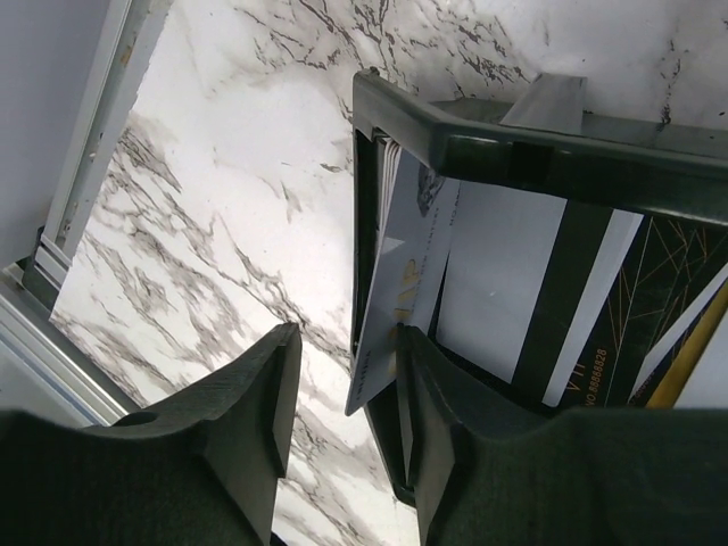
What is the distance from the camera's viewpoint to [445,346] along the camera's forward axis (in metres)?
0.171

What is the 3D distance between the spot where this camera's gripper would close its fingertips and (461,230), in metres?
0.052

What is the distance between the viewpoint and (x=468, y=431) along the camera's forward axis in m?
0.063

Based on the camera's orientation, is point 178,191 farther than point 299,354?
Yes

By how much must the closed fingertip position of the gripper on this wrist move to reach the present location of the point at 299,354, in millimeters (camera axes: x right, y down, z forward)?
(-16, 6, 0)

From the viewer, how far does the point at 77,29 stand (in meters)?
0.219

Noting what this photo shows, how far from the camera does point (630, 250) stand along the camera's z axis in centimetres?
13.0

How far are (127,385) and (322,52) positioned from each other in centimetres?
32.4

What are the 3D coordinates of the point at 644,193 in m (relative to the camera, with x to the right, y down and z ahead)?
(0.041, -0.012, 0.065)

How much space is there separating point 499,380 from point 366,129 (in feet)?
0.338

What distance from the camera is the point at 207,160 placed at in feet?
0.687

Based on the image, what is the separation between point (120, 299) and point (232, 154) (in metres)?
0.166

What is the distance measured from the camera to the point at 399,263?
0.131 m

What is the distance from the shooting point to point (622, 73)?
12.8cm

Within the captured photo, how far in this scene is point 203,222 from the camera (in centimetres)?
23.1

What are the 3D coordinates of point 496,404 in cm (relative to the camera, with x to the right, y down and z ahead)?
(2.4, 2.3, 8.2)

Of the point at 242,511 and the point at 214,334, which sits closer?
the point at 242,511

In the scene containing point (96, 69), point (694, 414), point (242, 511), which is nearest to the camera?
point (694, 414)

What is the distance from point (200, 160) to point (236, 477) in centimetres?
17.0

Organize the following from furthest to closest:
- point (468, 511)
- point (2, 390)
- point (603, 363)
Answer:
point (2, 390) → point (603, 363) → point (468, 511)

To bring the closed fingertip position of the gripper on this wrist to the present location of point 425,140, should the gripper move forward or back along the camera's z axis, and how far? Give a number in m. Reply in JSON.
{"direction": "back", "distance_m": 0.066}

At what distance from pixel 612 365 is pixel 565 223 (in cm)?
5.1

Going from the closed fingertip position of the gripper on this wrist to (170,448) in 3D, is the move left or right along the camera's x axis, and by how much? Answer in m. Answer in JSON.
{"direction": "left", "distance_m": 0.017}

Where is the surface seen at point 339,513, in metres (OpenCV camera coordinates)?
(-0.021, 0.176, 0.332)

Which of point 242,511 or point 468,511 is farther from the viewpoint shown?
point 242,511

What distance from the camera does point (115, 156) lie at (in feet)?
0.766

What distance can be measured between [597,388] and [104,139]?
11.01 inches
